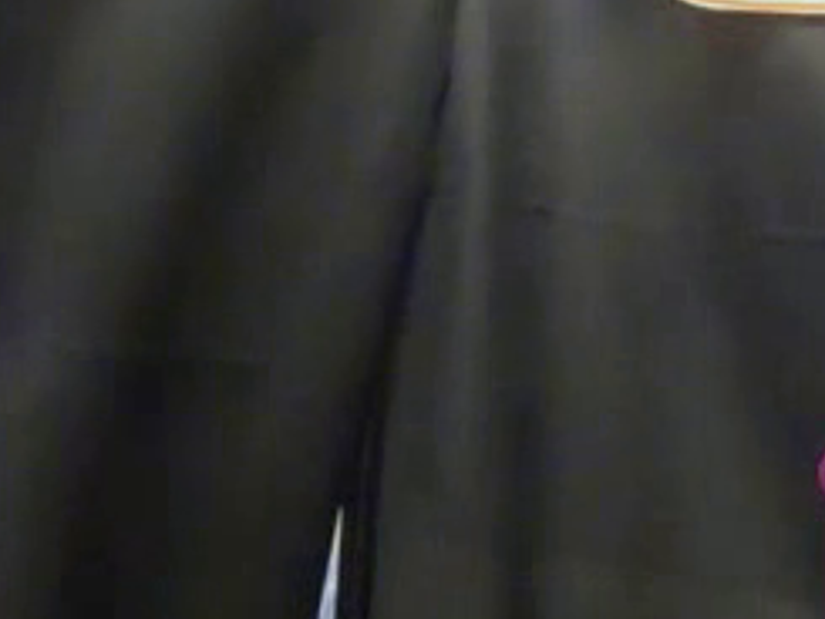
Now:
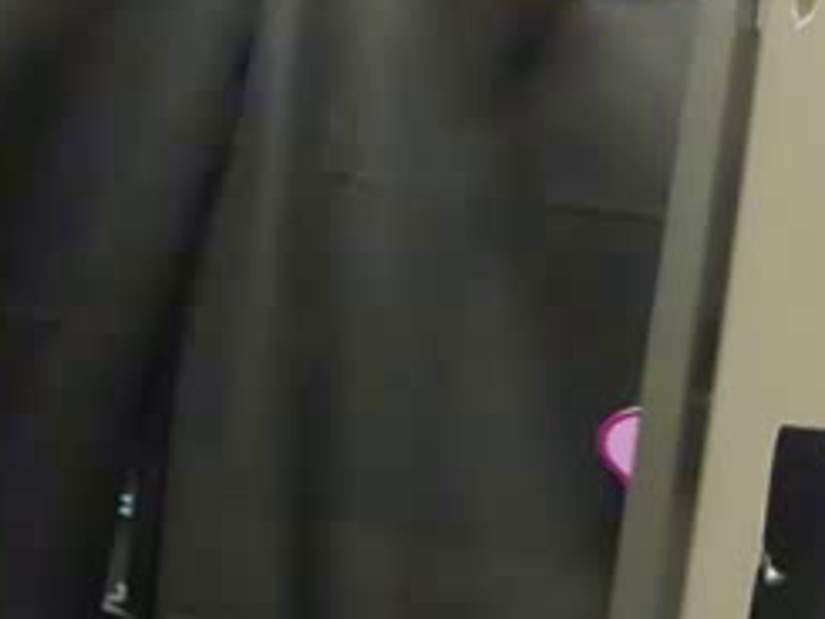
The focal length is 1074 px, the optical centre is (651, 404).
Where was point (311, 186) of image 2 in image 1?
[515, 221]
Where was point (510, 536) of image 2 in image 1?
[727, 570]
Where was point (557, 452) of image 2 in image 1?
[773, 483]
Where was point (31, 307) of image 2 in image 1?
[243, 349]
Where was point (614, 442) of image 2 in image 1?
out of view
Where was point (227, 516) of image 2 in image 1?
[440, 556]
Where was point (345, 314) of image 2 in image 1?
[555, 350]
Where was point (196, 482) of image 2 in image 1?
[408, 523]
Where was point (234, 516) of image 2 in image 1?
[447, 556]
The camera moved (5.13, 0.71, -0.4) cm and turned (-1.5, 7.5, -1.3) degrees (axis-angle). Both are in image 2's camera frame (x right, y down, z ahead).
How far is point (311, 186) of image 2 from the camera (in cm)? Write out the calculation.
In image 1: (515, 221)
Lens distortion: too large to triangulate
Depth ≈ 68.8 cm
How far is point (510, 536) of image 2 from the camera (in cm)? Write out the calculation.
In image 1: (727, 570)
Lens distortion: too large to triangulate
Depth ≈ 70.9 cm
